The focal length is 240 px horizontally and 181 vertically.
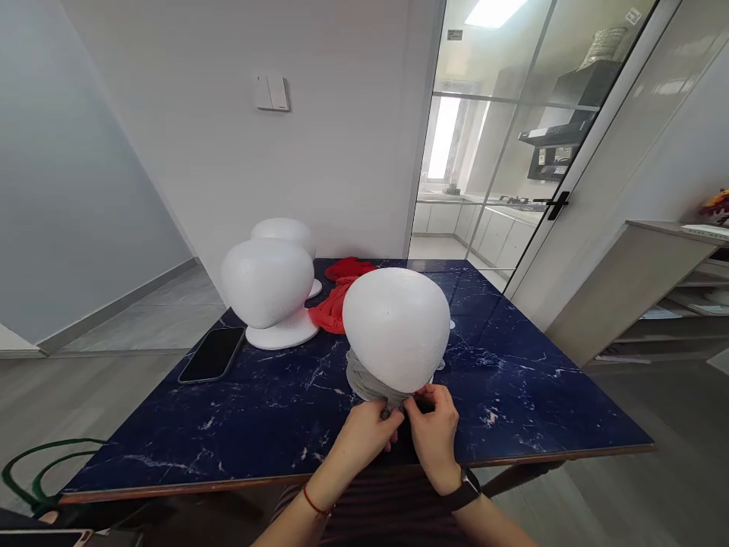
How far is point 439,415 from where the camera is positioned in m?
0.32

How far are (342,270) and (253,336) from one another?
386 mm

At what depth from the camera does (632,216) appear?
883mm

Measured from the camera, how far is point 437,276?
81.6cm

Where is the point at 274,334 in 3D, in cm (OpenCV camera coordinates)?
(-19.4, 17.9, 54.2)

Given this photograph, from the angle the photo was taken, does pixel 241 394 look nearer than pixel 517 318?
Yes

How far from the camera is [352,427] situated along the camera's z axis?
0.29 metres

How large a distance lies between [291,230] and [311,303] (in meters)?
0.27

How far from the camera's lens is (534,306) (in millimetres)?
1338

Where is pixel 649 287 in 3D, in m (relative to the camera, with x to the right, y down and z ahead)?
(1.220, 0.080, 0.882)

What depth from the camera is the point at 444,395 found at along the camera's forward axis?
339mm

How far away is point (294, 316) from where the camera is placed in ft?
1.70

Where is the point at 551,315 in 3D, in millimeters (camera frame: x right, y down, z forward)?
(1108, 326, 1285)

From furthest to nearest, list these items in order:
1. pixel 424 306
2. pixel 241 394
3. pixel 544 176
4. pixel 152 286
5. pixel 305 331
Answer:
pixel 544 176
pixel 152 286
pixel 305 331
pixel 241 394
pixel 424 306

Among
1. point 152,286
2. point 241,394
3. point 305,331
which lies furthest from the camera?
point 152,286

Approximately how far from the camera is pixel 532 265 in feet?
4.22

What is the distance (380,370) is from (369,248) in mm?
688

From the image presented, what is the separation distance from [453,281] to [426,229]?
2.64 m

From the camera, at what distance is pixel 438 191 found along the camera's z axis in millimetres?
3164

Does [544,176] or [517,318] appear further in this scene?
[544,176]

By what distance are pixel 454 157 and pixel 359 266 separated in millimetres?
3087

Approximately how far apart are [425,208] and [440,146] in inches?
43.86
